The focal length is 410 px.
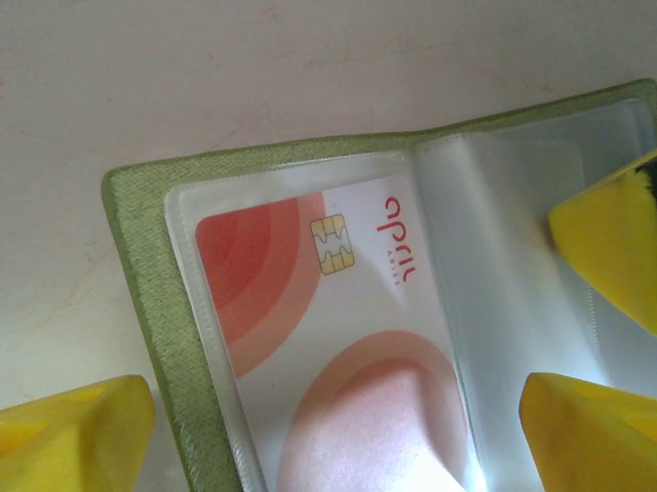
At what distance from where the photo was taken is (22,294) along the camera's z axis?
4.01 inches

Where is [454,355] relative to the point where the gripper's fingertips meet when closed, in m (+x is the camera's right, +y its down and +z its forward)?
(0.035, -0.003, 0.023)

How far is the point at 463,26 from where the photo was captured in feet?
0.376

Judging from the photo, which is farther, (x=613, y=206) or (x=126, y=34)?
(x=126, y=34)

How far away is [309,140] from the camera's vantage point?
0.110 meters

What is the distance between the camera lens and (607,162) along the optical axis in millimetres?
121

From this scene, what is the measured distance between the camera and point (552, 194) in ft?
0.385

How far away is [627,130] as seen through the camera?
0.122 meters

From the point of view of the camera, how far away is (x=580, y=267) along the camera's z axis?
103 millimetres

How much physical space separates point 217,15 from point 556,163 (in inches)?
4.10

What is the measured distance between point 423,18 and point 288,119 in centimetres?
4.8

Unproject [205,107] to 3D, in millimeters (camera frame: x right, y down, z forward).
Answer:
(-32, -37, 106)

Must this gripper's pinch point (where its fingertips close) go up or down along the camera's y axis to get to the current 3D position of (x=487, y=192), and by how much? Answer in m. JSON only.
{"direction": "up", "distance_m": 0.049}

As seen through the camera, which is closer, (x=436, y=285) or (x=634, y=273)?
(x=634, y=273)

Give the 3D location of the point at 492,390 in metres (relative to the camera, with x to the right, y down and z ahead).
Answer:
(0.047, 0.042, 0.115)

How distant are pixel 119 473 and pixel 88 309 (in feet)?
0.139

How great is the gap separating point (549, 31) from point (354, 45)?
0.059 metres

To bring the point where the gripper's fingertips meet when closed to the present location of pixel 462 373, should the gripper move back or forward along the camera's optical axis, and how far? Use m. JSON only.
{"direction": "forward", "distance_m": 0.024}

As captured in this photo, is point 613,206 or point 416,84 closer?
point 613,206

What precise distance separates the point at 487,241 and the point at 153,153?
0.092 metres

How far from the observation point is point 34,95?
100mm

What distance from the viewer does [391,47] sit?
0.368ft

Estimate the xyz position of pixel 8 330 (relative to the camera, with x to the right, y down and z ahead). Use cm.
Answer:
(-8.2, 2.2, 10.2)

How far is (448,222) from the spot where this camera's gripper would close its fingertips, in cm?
5.5
